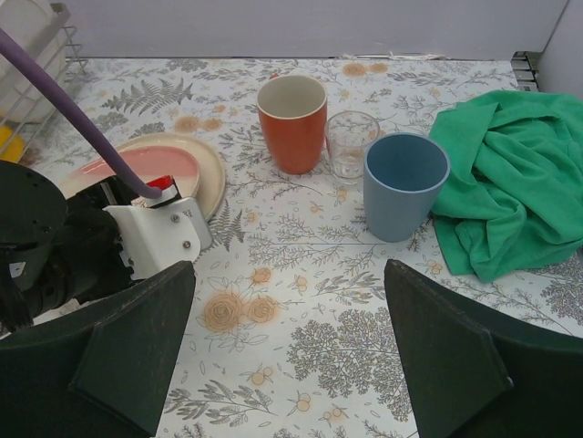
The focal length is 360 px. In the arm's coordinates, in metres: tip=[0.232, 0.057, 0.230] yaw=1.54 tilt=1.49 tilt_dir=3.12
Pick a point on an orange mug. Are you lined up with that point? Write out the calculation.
Orange mug: at (292, 100)
Where the gripper would land if lowered vertically: (311, 383)
Error right in the picture ≈ -0.012 m
Error up in the picture ≈ 0.308 m
Picture right, in the arm's axes = (cos(yaw), sin(yaw)) = (cos(1.54), sin(1.54)) = (0.031, 1.000)
Picture up, in the arm's axes = (-sin(yaw), cos(yaw)) = (-1.000, 0.031)
Move = error right × picture right + error up × picture up = -0.012 × (0.031, 1.000) + 0.308 × (-1.000, 0.031) = (-0.308, -0.002) m
New position = tip + move = (0.232, 0.057) + (-0.308, -0.002) = (-0.076, 0.055) m
Length of the move = √((-0.308)² + (-0.002)²) = 0.308 m
Lined up (within 0.02 m)? 0.308 ≥ 0.02, so no
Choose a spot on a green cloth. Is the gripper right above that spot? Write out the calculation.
Green cloth: at (508, 205)
Where the gripper would land if lowered vertically: (311, 383)
Error right in the picture ≈ 0.196 m
Error up in the picture ≈ 0.142 m
Picture right, in the arm's axes = (cos(yaw), sin(yaw)) = (cos(1.54), sin(1.54)) = (0.031, 1.000)
Picture up, in the arm's axes = (-sin(yaw), cos(yaw)) = (-1.000, 0.031)
Move = error right × picture right + error up × picture up = 0.196 × (0.031, 1.000) + 0.142 × (-1.000, 0.031) = (-0.136, 0.200) m
New position = tip + move = (0.232, 0.057) + (-0.136, 0.200) = (0.096, 0.257) m
Length of the move = √((-0.136)² + 0.200²) = 0.242 m
Lined up (within 0.02 m)? 0.242 ≥ 0.02, so no
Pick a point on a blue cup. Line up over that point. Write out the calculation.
Blue cup: at (405, 164)
Where the gripper would land if lowered vertically: (311, 383)
Error right in the picture ≈ 0.107 m
Error up in the picture ≈ 0.198 m
Picture right, in the arm's axes = (cos(yaw), sin(yaw)) = (cos(1.54), sin(1.54)) = (0.031, 1.000)
Picture up, in the arm's axes = (-sin(yaw), cos(yaw)) = (-1.000, 0.031)
Move = error right × picture right + error up × picture up = 0.107 × (0.031, 1.000) + 0.198 × (-1.000, 0.031) = (-0.195, 0.113) m
New position = tip + move = (0.232, 0.057) + (-0.195, 0.113) = (0.037, 0.170) m
Length of the move = √((-0.195)² + 0.113²) = 0.225 m
Already lined up (within 0.02 m)? 0.225 ≥ 0.02, so no
